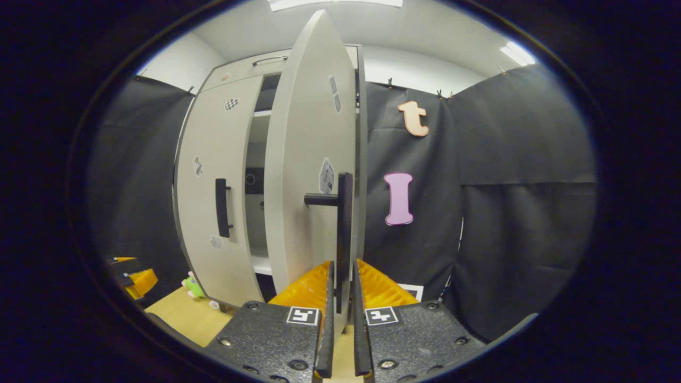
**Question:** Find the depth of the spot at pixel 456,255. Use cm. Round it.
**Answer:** The depth is 92 centimetres.

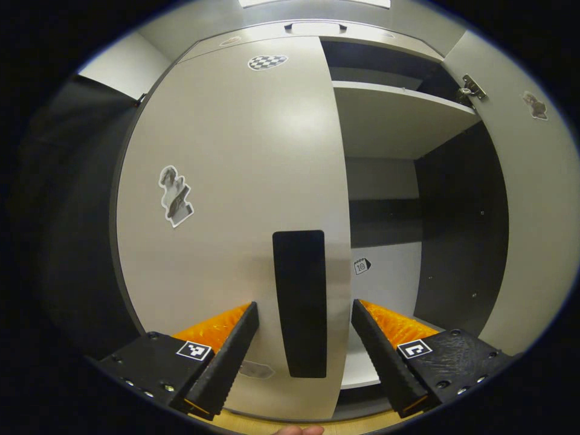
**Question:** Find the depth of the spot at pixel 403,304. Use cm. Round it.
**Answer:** The depth is 33 centimetres.

